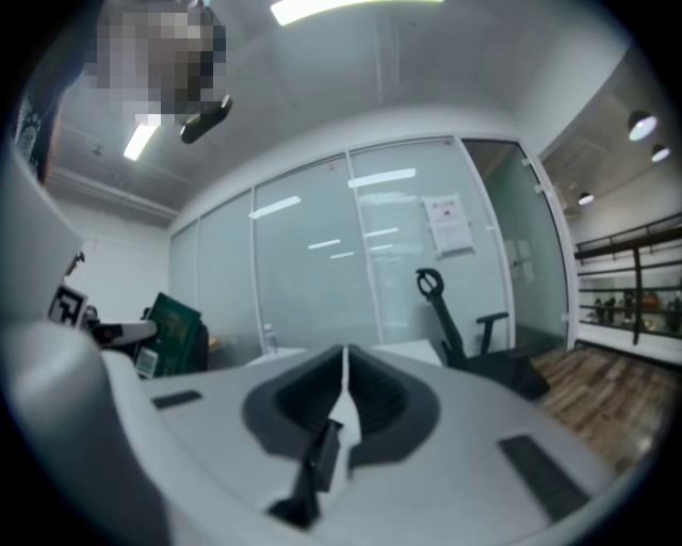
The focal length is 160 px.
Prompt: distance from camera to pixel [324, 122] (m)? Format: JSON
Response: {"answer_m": 1.47}

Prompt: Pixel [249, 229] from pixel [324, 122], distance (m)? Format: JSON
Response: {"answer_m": 1.50}

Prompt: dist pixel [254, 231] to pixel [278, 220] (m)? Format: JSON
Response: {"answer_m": 0.32}

